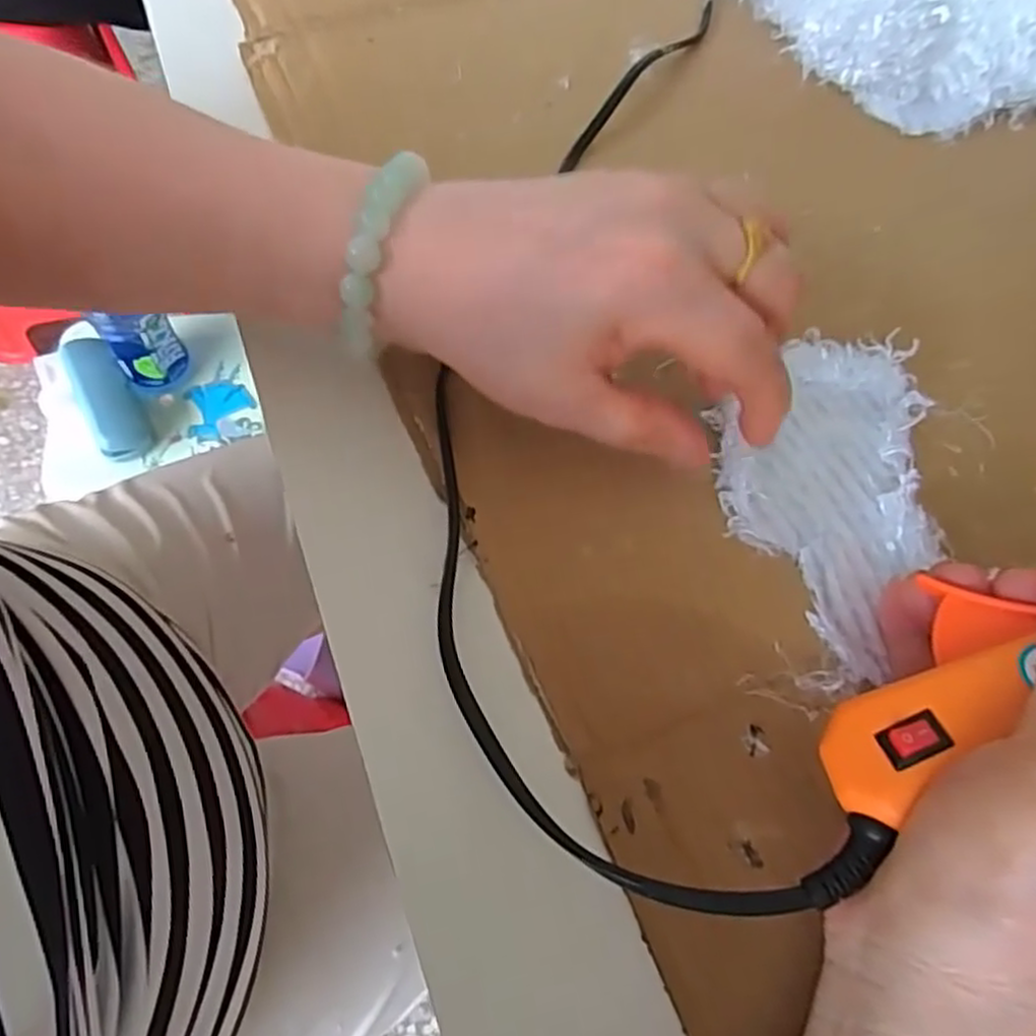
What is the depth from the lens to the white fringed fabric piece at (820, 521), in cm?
25.5
